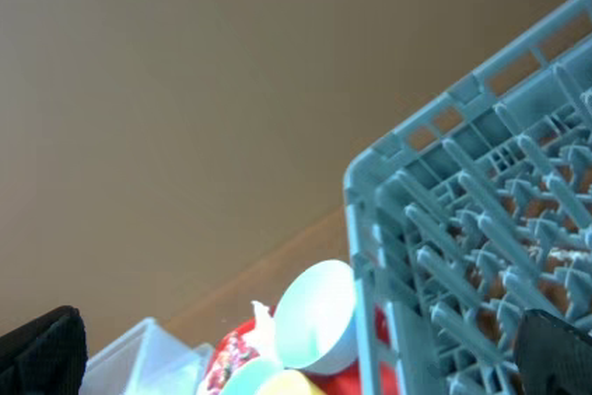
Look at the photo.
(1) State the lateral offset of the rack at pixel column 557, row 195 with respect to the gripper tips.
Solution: 189 mm right
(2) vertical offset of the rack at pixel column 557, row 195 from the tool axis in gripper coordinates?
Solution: 89 mm down
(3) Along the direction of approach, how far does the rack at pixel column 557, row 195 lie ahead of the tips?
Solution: 225 mm
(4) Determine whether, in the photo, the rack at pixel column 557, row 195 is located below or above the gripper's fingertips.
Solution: above
